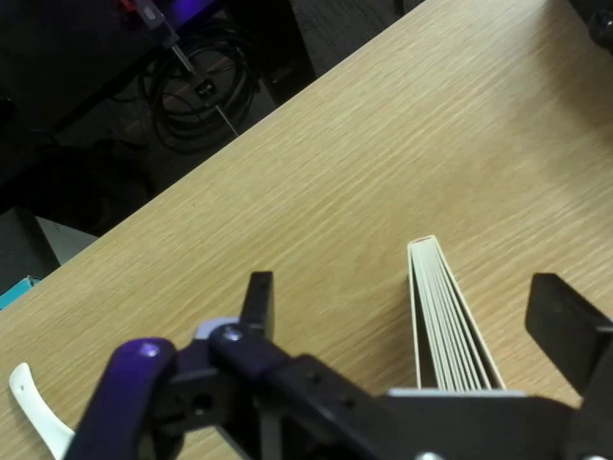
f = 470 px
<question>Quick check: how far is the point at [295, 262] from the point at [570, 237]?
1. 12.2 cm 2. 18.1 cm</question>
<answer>2</answer>
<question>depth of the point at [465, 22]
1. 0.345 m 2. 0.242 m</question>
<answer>1</answer>
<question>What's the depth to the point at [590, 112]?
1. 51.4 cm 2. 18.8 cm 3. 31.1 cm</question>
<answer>3</answer>
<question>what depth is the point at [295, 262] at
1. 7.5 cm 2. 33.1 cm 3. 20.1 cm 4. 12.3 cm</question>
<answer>2</answer>
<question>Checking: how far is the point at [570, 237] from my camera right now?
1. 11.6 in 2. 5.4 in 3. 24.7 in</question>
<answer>1</answer>
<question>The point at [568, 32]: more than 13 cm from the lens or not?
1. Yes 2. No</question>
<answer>1</answer>
